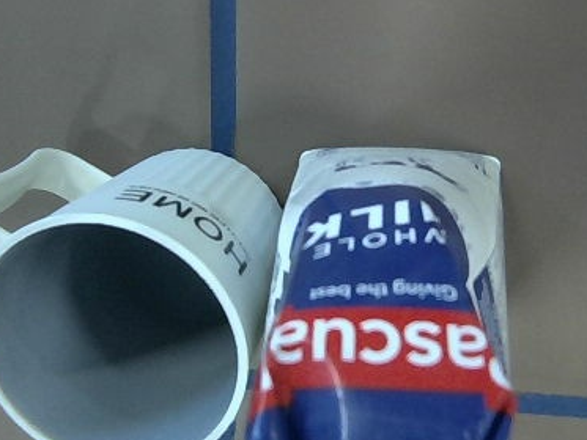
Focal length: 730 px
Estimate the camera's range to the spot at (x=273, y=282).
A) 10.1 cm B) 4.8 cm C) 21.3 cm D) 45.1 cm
C) 21.3 cm
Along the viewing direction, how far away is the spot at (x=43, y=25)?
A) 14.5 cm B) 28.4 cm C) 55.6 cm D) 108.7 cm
B) 28.4 cm
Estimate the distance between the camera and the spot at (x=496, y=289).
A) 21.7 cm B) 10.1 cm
A) 21.7 cm
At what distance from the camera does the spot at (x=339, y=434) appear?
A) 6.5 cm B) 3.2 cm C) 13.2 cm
C) 13.2 cm
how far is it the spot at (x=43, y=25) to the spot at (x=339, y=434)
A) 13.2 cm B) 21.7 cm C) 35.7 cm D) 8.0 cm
B) 21.7 cm
